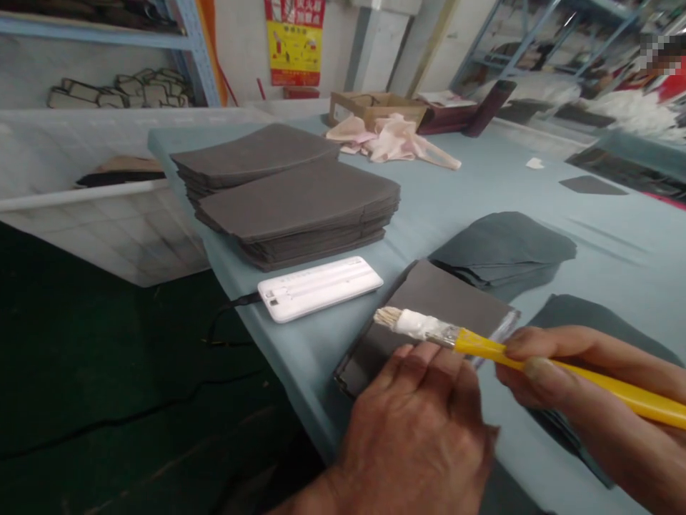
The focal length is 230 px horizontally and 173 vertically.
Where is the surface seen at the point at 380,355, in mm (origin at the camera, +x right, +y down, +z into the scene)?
(33, 118, 204)

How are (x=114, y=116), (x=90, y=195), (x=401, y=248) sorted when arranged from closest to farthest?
(x=401, y=248) → (x=90, y=195) → (x=114, y=116)

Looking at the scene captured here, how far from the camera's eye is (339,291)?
0.890 feet

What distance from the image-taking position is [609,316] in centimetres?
33.9

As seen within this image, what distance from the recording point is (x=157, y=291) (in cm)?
99.7

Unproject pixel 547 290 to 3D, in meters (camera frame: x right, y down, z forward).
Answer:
(0.327, 0.073, 0.380)

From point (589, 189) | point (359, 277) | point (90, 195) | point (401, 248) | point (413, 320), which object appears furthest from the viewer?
point (589, 189)

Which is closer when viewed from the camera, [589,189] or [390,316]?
[390,316]

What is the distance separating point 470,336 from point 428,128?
3.327ft

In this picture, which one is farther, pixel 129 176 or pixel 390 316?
pixel 129 176

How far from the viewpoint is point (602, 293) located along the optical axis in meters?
0.378

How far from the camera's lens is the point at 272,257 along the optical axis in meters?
0.283

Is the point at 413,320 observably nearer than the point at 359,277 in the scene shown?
Yes

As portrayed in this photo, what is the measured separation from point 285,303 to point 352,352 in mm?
97

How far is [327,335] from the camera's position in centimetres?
25.0

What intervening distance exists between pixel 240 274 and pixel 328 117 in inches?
31.00

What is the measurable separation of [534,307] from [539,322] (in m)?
0.033

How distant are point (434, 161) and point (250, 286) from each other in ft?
2.151

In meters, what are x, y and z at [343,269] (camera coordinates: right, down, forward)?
(0.000, 0.021, 0.293)

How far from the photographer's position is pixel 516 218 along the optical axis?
410 mm

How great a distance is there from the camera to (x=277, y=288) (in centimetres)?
25.7

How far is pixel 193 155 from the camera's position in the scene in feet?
0.900

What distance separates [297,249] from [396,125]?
2.011 feet
